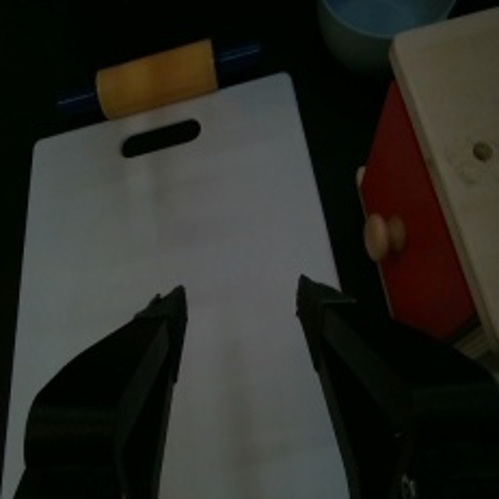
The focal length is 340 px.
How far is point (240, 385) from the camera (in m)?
0.243
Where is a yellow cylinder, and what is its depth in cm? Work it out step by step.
Pixel: (184, 72)
Endpoints: (100, 96), (212, 64)
Span in the image = √((212 - 100)² + (96 - 64)²) = 116 px
Actual span ≈ 10.7 cm
Distance from the camera = focal length · actual span / span in the image = 340 · 10.7 / 116 = 31.4 cm
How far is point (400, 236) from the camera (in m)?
0.203
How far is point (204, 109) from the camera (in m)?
0.327
